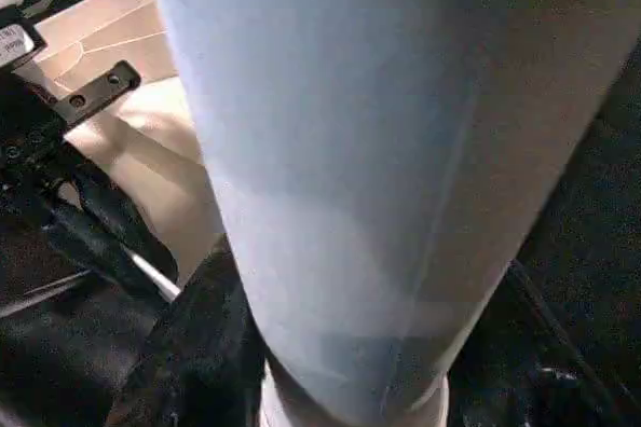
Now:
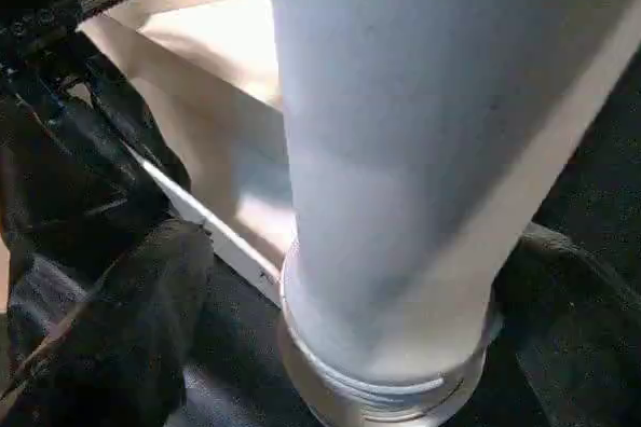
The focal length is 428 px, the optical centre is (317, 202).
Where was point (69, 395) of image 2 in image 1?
on the gripper
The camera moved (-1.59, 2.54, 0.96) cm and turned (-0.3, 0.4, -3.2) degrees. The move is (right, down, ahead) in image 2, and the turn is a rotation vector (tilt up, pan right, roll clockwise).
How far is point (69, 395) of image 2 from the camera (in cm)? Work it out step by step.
Same point in image 1: it moves with the camera, so can't triangulate
Depth by eye ~ 5.1 cm
